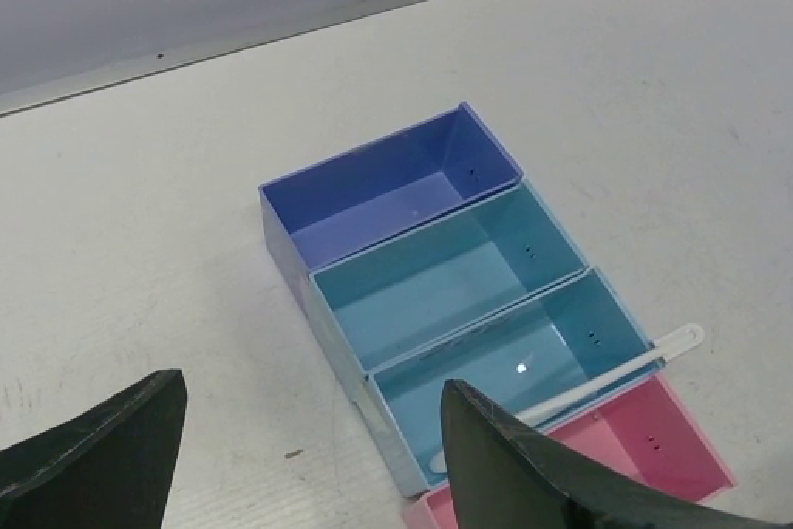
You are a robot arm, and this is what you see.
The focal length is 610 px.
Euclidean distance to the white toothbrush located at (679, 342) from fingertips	296 millimetres
